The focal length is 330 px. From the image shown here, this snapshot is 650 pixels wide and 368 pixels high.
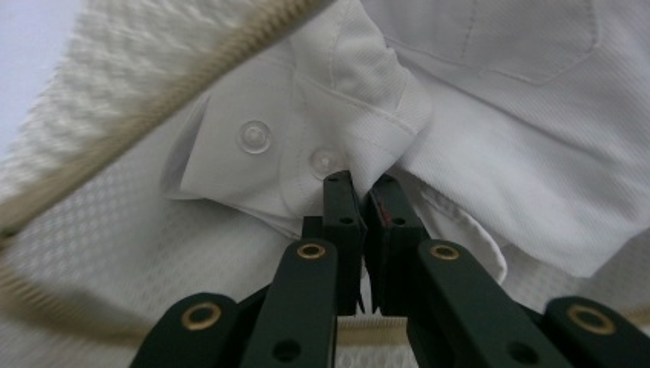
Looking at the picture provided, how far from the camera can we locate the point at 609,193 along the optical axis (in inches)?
3.98

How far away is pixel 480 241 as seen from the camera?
10.1 cm

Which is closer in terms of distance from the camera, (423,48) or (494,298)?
(494,298)

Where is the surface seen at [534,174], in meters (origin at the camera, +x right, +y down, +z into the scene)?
(0.066, -0.003, 0.105)

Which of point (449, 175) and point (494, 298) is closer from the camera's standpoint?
point (494, 298)

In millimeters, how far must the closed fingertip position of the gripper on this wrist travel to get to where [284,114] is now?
40

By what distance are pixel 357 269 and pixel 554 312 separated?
3.8cm

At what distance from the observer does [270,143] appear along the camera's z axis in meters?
0.119

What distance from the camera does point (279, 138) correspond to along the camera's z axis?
11.9 cm

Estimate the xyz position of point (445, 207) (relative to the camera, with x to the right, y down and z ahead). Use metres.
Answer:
(0.038, 0.007, 0.104)

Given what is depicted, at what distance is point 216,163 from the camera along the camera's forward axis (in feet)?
0.388

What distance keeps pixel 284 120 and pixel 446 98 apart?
2.18 inches

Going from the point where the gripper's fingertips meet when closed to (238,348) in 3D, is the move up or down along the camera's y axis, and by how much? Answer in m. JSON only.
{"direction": "down", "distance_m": 0.021}

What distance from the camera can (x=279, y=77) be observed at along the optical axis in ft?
0.380

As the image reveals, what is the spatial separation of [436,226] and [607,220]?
0.052m

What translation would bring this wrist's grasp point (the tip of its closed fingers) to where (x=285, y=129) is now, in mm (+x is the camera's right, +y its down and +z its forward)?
(-24, -27, 5)

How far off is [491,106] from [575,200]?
3.9cm

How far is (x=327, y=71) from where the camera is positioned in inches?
3.88

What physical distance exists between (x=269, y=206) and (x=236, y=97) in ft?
0.132

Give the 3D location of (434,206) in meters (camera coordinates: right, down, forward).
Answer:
(0.035, 0.007, 0.106)

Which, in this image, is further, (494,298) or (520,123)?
(520,123)

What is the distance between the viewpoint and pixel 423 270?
0.066 metres

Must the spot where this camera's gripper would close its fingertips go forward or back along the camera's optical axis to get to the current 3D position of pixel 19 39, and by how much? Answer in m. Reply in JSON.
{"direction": "forward", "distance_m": 0.073}

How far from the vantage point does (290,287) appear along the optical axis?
6.0 centimetres

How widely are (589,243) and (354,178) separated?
0.075 meters
